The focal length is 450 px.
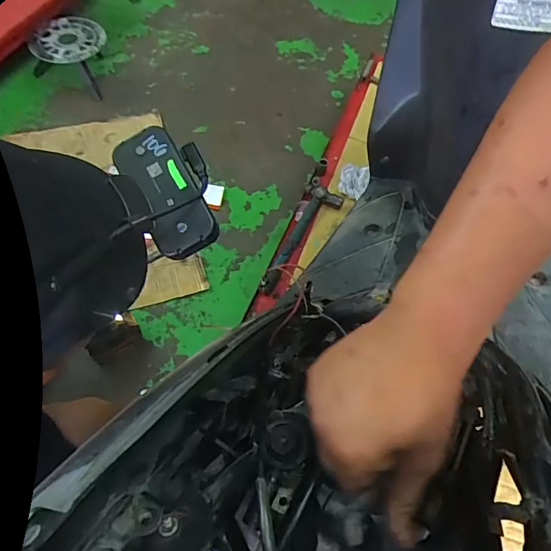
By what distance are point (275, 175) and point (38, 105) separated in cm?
74.0

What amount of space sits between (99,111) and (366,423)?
1385 millimetres

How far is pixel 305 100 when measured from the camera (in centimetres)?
150.1

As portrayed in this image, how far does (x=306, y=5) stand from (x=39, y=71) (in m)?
1.022

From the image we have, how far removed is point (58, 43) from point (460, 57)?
1.212m

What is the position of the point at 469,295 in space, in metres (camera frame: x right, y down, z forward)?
(0.115, 0.012, 0.266)

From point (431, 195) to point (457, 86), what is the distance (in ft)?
0.567

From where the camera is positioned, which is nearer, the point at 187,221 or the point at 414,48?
the point at 187,221

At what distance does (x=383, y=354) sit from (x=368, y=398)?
2.8 cm

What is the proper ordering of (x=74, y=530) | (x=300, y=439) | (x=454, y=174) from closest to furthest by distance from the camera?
(x=74, y=530) < (x=300, y=439) < (x=454, y=174)

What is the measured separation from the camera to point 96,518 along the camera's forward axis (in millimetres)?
242

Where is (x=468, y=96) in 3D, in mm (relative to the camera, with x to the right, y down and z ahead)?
(257, -240, 598)

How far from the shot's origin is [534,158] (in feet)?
0.860

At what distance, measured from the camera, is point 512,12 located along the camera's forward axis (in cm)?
51.1

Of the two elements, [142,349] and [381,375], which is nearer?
[381,375]

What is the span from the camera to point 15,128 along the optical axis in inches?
53.82

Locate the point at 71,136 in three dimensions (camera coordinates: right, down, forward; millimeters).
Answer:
(-600, -410, 1315)

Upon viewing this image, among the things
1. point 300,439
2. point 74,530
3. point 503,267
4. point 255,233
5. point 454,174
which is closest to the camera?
point 74,530

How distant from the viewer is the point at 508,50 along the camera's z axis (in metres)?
0.550

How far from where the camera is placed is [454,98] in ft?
2.010

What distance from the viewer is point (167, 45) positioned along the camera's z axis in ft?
5.361

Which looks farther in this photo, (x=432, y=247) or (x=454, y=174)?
(x=454, y=174)

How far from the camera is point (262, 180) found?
133.3 cm
